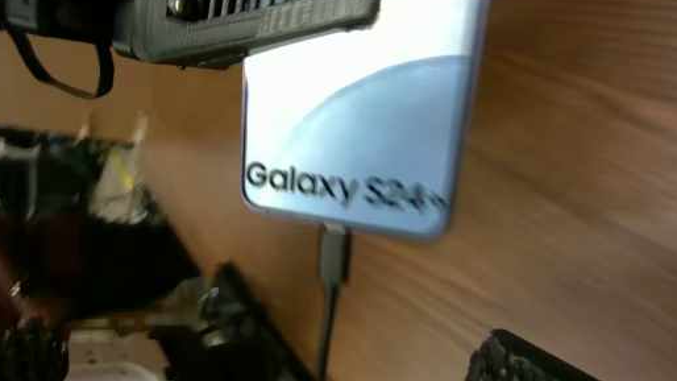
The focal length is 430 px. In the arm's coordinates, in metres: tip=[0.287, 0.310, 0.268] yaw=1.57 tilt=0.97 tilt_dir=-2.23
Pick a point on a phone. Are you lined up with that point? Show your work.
Phone: at (358, 94)
Where the gripper would land, going straight down: (600, 280)
Offset right in the image ≈ -0.007 m
Offset up in the image ≈ 0.070 m
Image right, in the arm's axes = (cos(yaw), sin(yaw)) = (cos(1.57), sin(1.57)) = (0.001, 1.000)
Image up, in the arm's axes = (-sin(yaw), cos(yaw)) = (-1.000, 0.001)
Move = offset right × image right + offset up × image up = -0.007 × (0.001, 1.000) + 0.070 × (-1.000, 0.001) = (-0.070, -0.007) m
New position = tip + move = (0.287, 0.310) + (-0.070, -0.007) = (0.217, 0.303) m
Distance to move = √((-0.070)² + (-0.007)²) = 0.070 m
Lined up (within 0.02 m)? 0.070 ≥ 0.02, so no
